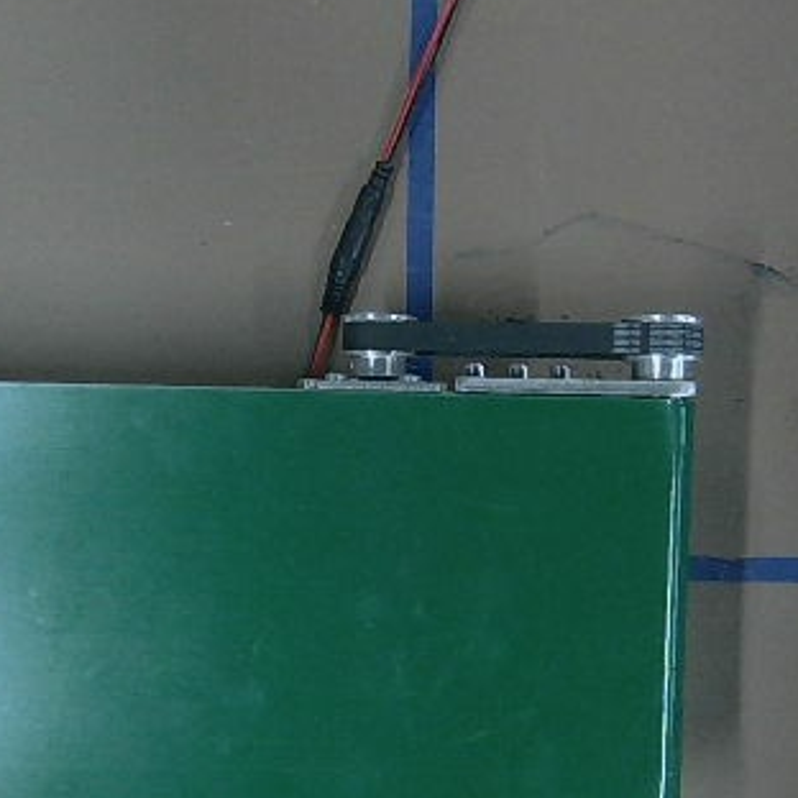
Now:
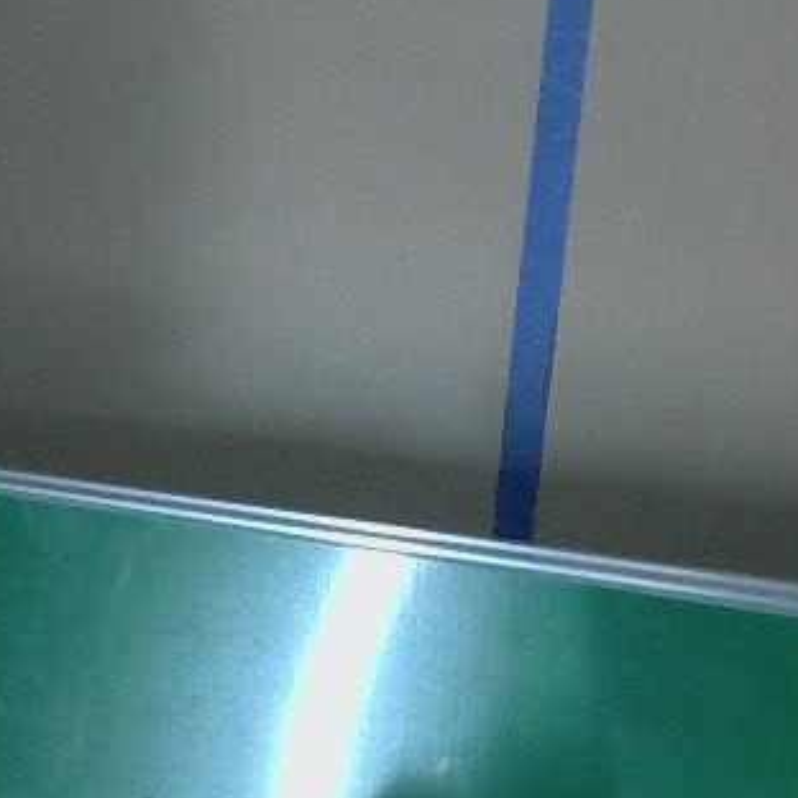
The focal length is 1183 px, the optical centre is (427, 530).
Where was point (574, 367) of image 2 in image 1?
out of view
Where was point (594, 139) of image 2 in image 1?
out of view
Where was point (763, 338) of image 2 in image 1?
out of view
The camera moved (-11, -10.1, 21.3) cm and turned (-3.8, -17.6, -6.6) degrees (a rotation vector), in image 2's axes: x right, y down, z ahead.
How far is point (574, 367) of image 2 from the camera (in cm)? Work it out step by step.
In image 1: out of view, so can't triangulate
Depth by eye ~ 27.4 cm
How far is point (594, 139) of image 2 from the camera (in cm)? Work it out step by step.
In image 1: out of view, so can't triangulate
Depth by eye ~ 26.7 cm
